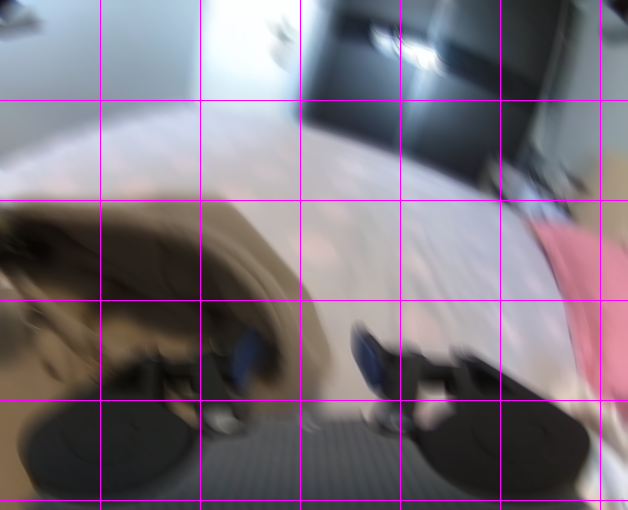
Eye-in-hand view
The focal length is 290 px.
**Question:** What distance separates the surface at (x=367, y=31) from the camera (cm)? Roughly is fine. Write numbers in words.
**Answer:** One hundred fifty-four centimetres.

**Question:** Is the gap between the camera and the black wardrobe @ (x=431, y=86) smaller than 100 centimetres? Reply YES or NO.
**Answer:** NO.

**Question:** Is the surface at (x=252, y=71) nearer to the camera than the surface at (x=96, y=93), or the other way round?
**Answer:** The surface at (x=96, y=93).

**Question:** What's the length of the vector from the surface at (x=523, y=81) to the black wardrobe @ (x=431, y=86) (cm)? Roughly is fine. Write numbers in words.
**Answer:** Seventy centimetres.

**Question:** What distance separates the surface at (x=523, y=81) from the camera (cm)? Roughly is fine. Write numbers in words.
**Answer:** One hundred thirty-three centimetres.

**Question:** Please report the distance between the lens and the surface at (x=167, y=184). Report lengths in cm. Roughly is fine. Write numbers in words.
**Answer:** Forty-seven centimetres.

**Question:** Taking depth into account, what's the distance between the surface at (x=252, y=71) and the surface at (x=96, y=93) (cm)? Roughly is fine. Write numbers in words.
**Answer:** One hundred seventeen centimetres.

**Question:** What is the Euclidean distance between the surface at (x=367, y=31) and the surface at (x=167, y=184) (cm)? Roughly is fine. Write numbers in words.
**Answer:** One hundred ninety-one centimetres.

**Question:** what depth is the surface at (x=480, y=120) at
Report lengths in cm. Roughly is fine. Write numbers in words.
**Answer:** One hundred sixty-two centimetres.

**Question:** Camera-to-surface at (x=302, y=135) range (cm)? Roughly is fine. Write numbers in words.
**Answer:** Ninety-three centimetres.

